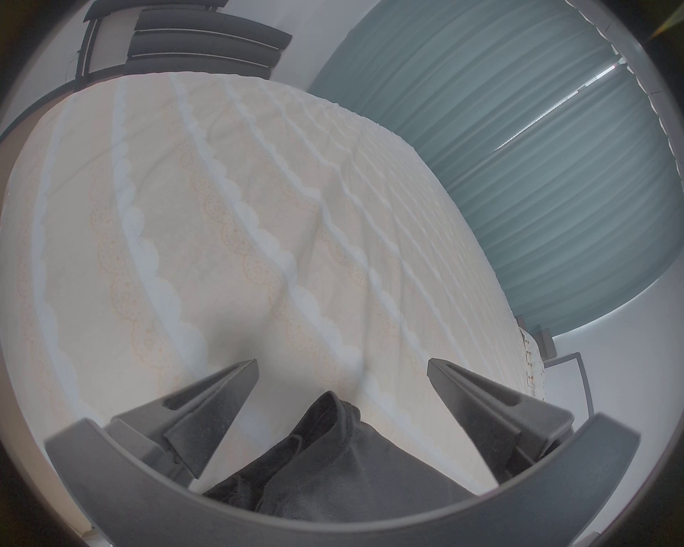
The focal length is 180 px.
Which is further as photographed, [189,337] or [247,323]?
[247,323]

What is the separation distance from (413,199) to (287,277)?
0.392 meters

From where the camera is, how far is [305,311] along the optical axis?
129 millimetres

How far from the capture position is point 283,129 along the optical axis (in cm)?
21.3

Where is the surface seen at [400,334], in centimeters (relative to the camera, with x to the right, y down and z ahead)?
(6.2, 6.2, 18.1)

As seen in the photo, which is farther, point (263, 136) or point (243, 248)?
point (263, 136)

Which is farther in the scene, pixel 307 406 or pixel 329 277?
pixel 329 277

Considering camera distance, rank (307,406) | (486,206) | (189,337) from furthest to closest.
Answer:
1. (486,206)
2. (307,406)
3. (189,337)

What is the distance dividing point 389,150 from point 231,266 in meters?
0.599

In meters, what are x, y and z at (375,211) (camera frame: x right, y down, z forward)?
(0.050, -0.091, 0.257)

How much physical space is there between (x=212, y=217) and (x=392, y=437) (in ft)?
0.740

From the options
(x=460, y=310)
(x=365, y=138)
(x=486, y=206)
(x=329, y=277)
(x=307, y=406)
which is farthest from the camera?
(x=486, y=206)

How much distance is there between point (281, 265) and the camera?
0.131m

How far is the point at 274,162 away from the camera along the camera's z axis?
175 millimetres

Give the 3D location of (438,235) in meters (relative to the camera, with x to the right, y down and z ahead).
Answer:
(0.230, -0.092, 0.404)

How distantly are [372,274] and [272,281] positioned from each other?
0.105 m

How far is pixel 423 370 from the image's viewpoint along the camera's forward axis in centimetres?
17.9

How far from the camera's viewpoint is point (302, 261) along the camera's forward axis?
0.473 feet

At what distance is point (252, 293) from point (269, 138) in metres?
0.198

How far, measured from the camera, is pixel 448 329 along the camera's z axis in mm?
253

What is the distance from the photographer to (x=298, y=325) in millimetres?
122

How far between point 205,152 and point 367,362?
0.235 meters

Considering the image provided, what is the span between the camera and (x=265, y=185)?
0.155 m
